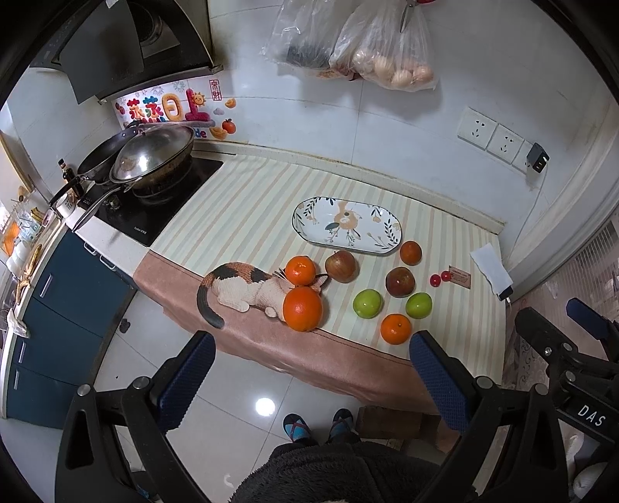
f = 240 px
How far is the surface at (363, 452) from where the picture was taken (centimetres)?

29.9 cm.

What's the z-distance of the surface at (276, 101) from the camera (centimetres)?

57.4 cm.

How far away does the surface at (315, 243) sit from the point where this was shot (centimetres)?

54.1 cm.

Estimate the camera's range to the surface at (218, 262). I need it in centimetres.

53.9 cm.

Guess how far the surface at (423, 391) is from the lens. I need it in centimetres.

38.5 cm.

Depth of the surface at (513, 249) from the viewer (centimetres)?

54.1 cm.

